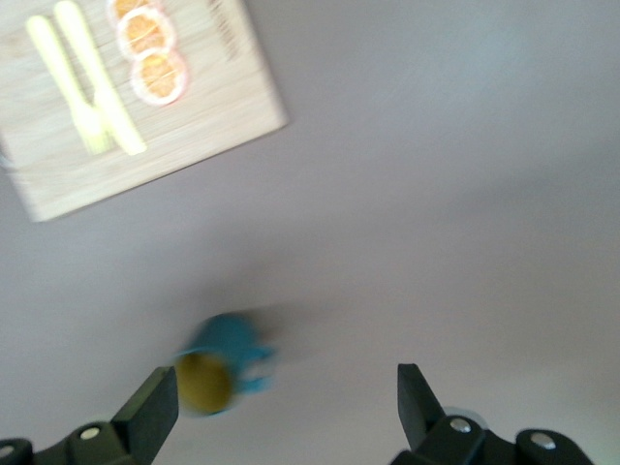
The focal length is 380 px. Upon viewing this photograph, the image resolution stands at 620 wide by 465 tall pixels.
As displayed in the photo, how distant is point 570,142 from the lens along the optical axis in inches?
16.51

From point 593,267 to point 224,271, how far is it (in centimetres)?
45.2

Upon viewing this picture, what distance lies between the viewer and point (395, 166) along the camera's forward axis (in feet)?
1.43

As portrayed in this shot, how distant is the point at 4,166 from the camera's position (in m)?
0.45

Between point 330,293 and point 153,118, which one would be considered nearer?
point 153,118

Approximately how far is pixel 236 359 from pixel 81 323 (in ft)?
0.85

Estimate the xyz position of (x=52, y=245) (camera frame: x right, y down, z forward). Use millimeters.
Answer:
(-336, 15, 481)

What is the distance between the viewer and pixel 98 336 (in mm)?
506

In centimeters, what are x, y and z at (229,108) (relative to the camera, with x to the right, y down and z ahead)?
(-9.4, -14.1, 42.0)

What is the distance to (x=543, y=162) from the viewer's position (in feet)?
1.40

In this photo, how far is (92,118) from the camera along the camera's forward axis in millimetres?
427

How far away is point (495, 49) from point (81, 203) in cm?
51.4

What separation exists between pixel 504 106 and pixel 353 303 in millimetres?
289

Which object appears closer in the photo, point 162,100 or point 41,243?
point 162,100

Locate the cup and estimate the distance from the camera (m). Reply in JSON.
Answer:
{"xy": [222, 363], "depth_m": 0.412}

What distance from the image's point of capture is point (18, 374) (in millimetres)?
527

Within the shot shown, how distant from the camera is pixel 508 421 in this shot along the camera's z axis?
49.9cm
